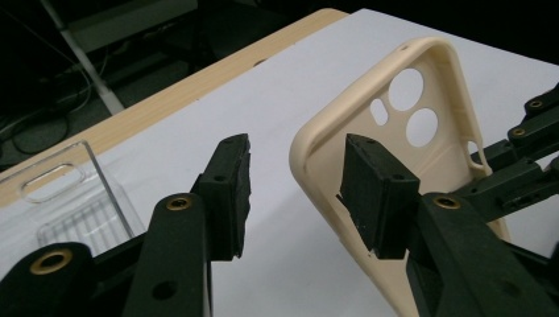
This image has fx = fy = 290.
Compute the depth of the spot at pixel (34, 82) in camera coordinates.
~129.9 cm

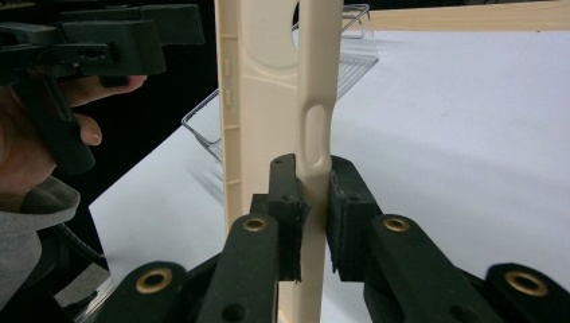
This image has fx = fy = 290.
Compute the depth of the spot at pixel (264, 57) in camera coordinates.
~10.0 cm

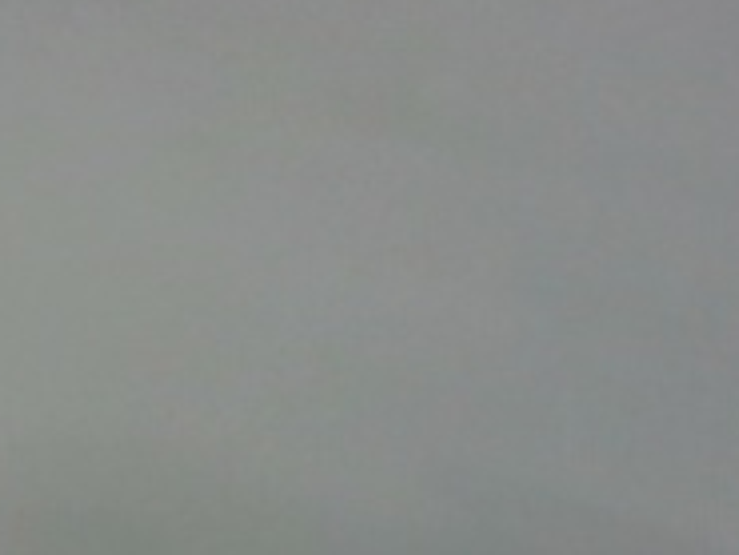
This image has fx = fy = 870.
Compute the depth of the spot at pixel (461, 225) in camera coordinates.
~22.4 cm

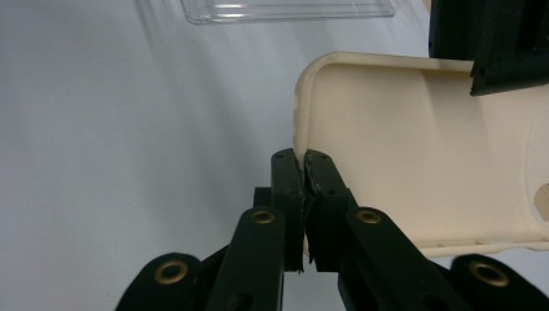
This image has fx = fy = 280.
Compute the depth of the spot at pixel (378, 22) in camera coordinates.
~32.0 cm

